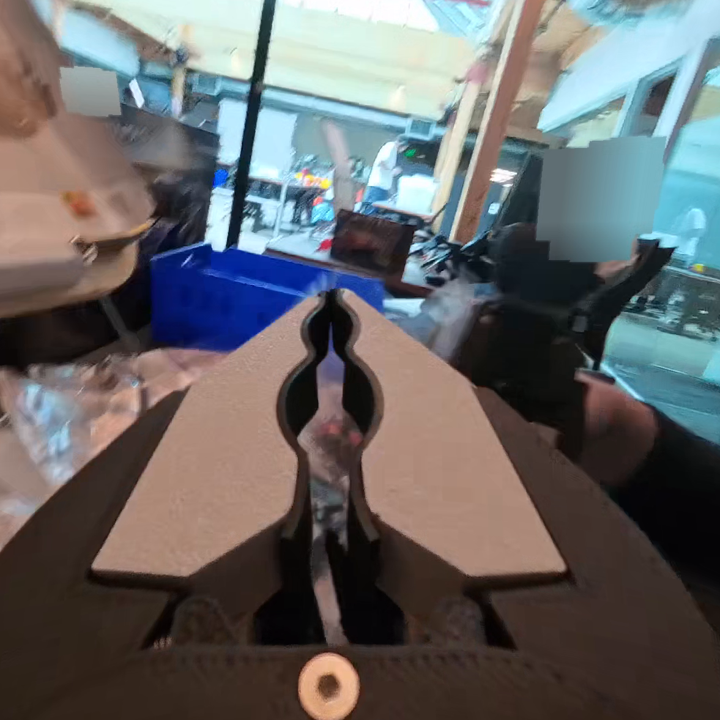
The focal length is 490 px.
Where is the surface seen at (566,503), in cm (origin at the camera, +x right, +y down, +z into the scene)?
(3.0, 2.1, 7.6)

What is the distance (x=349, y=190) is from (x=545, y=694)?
2.469 m

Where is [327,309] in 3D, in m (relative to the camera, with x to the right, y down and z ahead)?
(-0.009, -0.013, 0.124)

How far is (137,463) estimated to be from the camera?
0.078 metres

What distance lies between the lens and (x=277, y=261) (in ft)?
2.450

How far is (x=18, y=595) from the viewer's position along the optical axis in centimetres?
6.0

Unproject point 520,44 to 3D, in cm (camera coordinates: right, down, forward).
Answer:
(115.2, -232.6, 361.1)

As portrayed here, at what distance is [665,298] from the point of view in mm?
4340

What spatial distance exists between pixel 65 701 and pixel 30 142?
265 mm

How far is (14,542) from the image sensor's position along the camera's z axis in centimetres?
6.5

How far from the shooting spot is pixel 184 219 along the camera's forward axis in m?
0.666

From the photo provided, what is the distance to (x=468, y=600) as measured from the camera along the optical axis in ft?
0.206

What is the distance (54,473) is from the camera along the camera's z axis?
0.900ft

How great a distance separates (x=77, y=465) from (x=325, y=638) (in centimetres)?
17.7

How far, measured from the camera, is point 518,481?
7.8 centimetres
